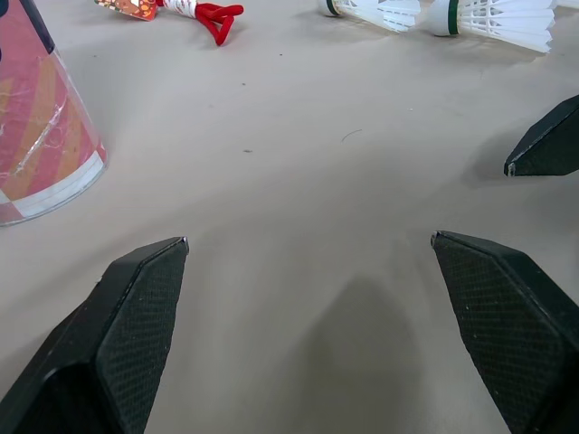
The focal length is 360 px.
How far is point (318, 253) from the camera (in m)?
0.122
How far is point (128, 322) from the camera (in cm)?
6.5
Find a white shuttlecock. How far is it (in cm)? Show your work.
Pixel: (521, 23)
Edges: (429, 26), (551, 26)
Size in pixels = 551 - 429 = 122 px
Physical size ≈ 7.2 cm
Depth = focal length · physical size / size in pixels = 360 · 7.2 / 122 = 21.2 cm
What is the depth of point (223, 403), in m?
0.089
